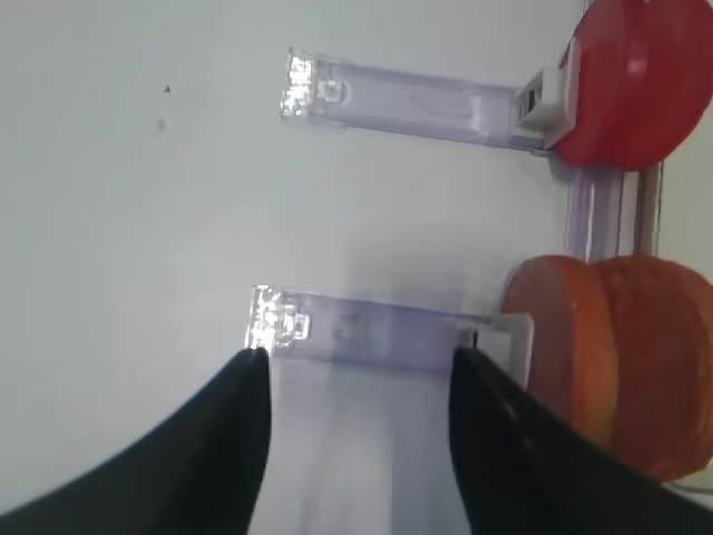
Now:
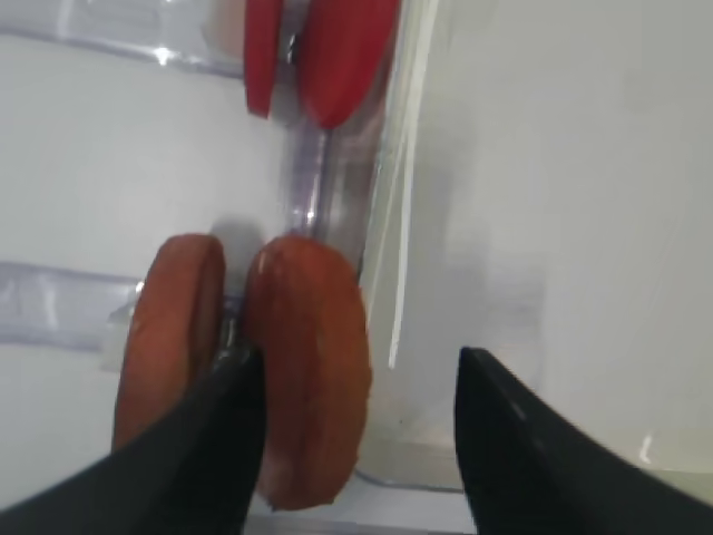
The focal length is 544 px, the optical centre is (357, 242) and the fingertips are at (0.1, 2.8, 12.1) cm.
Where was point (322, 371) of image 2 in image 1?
[709, 337]
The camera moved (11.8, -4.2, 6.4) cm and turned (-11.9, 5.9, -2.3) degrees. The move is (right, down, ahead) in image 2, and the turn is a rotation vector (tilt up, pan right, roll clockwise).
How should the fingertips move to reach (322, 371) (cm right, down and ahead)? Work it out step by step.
In image 1: (709, 337)
Lens distortion: small
Corrected for the turn = (709, 337) rotated by (11.9, -5.9, 2.3) degrees = (628, 233)
Disparity in x = 628 - 322 = 306 px
Pixels from centre = 628 - 357 = 271 px
Depth = (focal length · move right - pixels from centre · move ahead) / disparity = (544 · 11.8 - 271 · 6.4) / 306 = (6419.2 - 1734.4) / 306 = 4684.8 / 306 = 15.3 cm
Right of the camera = (x - centre x) · depth / focal length = (322 - 357) · 15.3 / 544 = -1.0 cm
Down from the camera = (y - centre y) · depth / focal length = (371 - 242) · 15.3 / 544 = 3.6 cm
From the fingertips = (right, down, depth) - fingertips = (-1.0, 3.6, 15.3) - (0.1, 2.8, 12.1) = (-1.1, 0.8, 3.2) cm
Between the fingers? no
